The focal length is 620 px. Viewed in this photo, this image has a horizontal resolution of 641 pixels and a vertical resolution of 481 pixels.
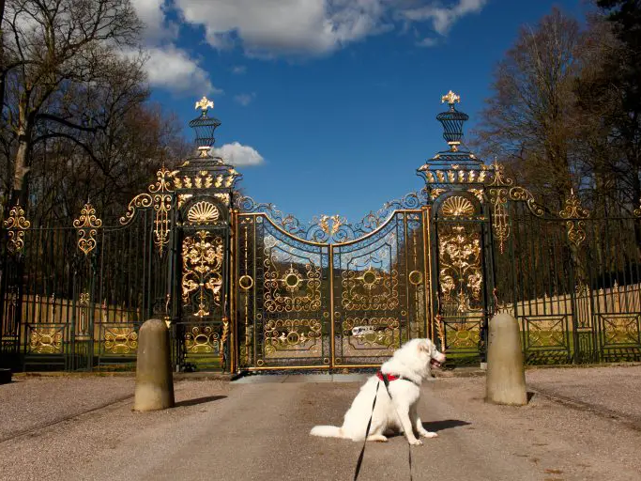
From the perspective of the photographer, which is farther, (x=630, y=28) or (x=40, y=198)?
(x=40, y=198)

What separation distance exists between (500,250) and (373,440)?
8.29 m

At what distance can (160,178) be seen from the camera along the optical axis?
14.2 meters

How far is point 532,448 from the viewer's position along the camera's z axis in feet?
21.1

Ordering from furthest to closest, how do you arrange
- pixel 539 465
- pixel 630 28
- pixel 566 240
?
pixel 630 28 > pixel 566 240 > pixel 539 465

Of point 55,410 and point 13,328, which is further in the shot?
point 13,328

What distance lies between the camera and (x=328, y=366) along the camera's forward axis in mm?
13765

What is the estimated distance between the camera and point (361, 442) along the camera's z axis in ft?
21.9

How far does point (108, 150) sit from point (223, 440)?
2611cm

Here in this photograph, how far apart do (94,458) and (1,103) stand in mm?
16521

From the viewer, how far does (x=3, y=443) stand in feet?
24.3

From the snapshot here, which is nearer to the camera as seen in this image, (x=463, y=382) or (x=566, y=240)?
(x=463, y=382)

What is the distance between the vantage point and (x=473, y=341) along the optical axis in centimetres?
1379

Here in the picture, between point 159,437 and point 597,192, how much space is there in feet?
61.4

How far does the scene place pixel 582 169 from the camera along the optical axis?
26.0 m

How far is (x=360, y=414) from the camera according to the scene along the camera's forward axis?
21.3 ft

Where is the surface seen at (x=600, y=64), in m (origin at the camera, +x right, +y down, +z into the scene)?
(10.98, -6.91, 24.14)

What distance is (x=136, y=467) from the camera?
604 cm

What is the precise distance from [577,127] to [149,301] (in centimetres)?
1847

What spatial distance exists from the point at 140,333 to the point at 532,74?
26003 millimetres

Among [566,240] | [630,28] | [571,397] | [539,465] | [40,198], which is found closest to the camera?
[539,465]

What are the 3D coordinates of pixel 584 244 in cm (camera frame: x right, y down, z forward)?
(629, 10, 1468)

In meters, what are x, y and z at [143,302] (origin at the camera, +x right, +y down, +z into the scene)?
(-3.91, 1.38, 13.79)
